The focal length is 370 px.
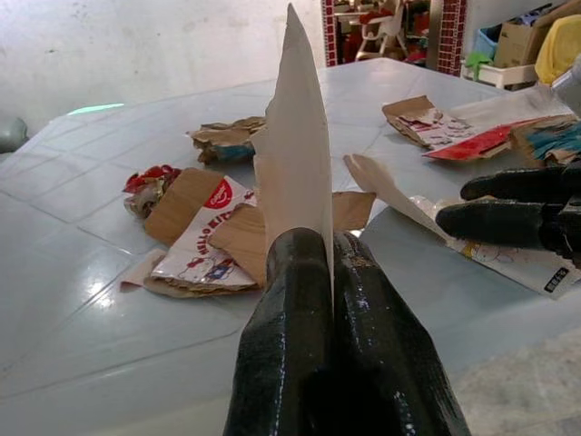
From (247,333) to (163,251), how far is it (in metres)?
0.229

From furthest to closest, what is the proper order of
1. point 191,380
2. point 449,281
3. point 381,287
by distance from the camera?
point 449,281, point 191,380, point 381,287

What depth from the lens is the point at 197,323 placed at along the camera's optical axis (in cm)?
21.3

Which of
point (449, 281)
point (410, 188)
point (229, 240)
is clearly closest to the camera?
point (449, 281)

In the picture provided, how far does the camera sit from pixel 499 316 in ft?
0.649

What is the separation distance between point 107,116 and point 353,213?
0.649 m

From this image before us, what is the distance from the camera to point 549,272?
215mm

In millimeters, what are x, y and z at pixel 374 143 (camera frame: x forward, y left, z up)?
(426, -94, 85)

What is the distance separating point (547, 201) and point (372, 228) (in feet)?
0.362

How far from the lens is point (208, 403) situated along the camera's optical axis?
0.570 ft

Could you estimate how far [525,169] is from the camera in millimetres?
233

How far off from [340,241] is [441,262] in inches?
6.68

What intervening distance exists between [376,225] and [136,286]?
17.6 centimetres

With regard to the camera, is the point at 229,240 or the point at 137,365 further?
the point at 229,240

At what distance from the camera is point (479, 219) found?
0.719 ft

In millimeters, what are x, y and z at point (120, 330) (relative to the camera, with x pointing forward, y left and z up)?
(216, 102, -66)

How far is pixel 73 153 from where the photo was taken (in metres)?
0.546

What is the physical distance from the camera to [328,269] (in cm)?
7.8

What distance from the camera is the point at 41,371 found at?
0.197 meters

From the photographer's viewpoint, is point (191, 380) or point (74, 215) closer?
point (191, 380)

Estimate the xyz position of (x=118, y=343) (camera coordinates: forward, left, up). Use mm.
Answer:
(207, 99, -71)

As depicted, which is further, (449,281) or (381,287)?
(449,281)
